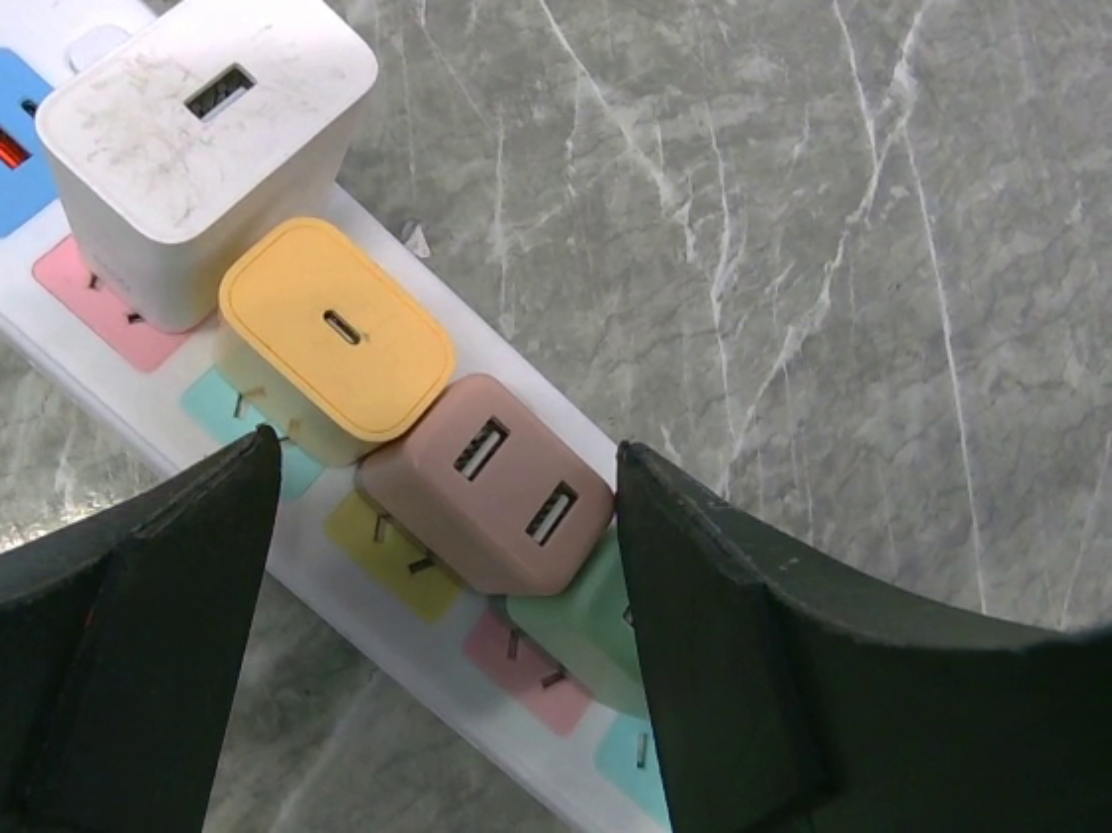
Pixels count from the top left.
Input: which of the teal plug and the power strip does the camera see from farther away
Output: The power strip.
Input: The pink charger @ (481, 481) width?
Output: Approximately 4.0 centimetres.
Input: Next, the distance between the teal plug @ (582, 626) and the power strip @ (64, 10).
Output: Approximately 17.8 centimetres.
